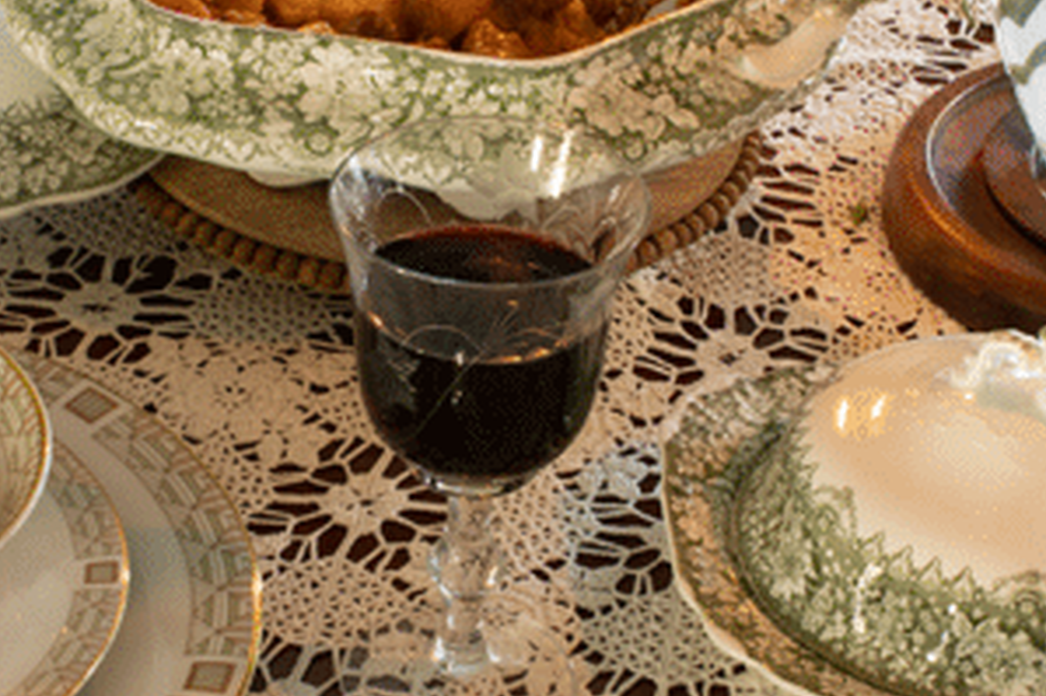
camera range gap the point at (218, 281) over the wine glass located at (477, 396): 172 mm
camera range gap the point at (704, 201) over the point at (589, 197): 151 mm
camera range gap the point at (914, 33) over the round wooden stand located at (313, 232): 157 mm
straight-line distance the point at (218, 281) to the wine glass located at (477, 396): 189 mm
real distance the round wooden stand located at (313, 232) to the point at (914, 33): 273 mm
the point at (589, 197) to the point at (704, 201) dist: 159 mm
